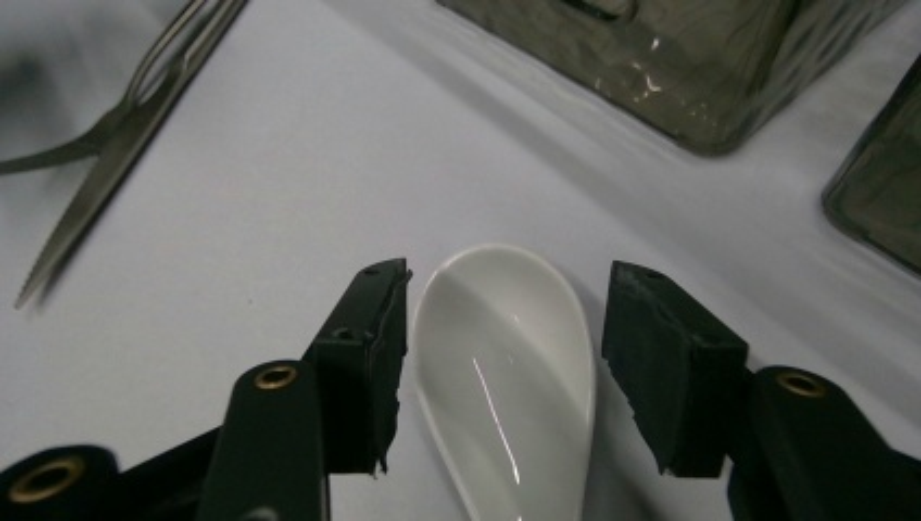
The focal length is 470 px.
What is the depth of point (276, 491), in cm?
4.5
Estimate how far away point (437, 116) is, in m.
0.172
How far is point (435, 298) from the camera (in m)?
0.099
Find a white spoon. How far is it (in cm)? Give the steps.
Location: (500, 331)
Endpoints: (420, 383), (594, 383)
Span in the image = 594 - 420 = 174 px
Actual span ~ 3.4 cm
Distance from the camera = focal length * actual span / span in the image = 470 * 3.4 / 174 = 9.2 cm
